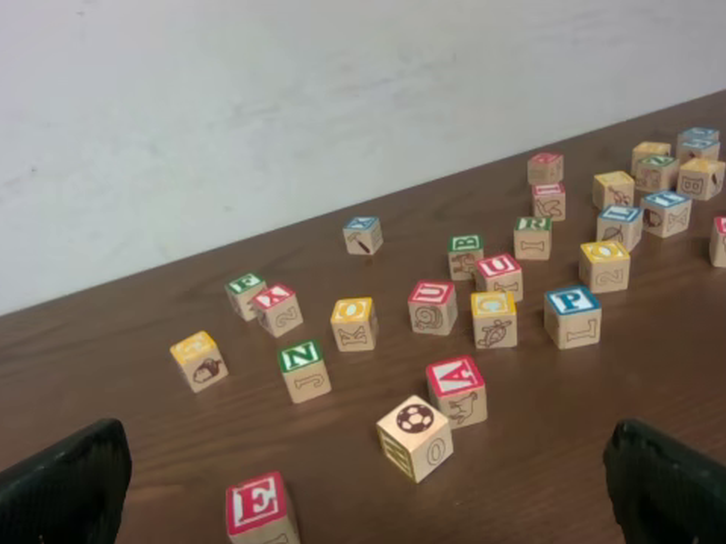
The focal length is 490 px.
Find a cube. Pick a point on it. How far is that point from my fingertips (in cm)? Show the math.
Where the fingertips would meet: pixel (358, 447), depth ≈ 9.5 cm
Cube: pixel (414, 425), depth ≈ 27.7 cm
Ahead = object depth − fingertip depth = 27.7 − 9.5 = 18.2 cm
Right of the fingertips ≈ 3.0 cm
Down from the fingertips ≈ 5.2 cm
Distance = √(ahead² + right² + down²) = √(18.2² + 3.0² + 5.2²) = 19.2 cm
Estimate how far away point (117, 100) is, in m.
0.521
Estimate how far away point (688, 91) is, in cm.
73.8
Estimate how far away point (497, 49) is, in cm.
61.9
